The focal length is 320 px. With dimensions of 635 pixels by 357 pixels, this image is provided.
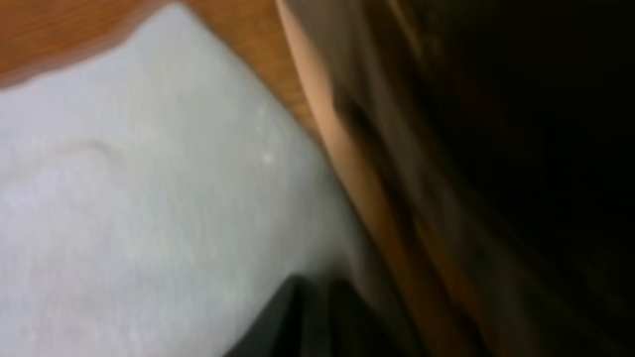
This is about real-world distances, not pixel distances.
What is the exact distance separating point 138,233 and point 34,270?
0.044m

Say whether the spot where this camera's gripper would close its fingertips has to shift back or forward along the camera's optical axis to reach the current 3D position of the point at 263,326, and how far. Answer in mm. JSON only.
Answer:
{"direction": "back", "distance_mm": 31}

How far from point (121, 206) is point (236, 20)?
77mm

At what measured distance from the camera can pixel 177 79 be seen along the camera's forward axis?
0.113 m

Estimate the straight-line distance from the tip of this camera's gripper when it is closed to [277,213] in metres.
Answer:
0.027

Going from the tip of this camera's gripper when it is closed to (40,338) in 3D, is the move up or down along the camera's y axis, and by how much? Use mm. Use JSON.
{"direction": "down", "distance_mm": 23}

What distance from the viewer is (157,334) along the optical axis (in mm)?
107

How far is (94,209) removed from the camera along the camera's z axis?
11.4 cm

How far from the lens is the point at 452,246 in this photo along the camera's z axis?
0.101 metres

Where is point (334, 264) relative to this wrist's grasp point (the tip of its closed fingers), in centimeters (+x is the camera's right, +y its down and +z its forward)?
(0.6, -0.8, 0.4)

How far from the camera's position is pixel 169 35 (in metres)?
0.114

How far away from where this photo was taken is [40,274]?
0.378 feet

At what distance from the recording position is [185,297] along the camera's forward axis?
106mm

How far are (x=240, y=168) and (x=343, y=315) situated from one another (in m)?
0.059

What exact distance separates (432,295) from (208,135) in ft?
0.290

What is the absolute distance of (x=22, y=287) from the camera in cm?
11.6

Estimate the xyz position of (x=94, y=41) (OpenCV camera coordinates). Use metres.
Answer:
(-0.082, -0.051, 0.119)

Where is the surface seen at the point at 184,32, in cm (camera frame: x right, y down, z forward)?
(-4.6, -5.1, 11.3)

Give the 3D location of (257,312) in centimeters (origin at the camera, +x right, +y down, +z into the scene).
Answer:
(-1.8, 4.3, 10.2)

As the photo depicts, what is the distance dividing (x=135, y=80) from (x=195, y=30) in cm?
2.9

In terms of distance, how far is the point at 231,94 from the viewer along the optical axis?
109 millimetres

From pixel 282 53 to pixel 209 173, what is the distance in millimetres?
47
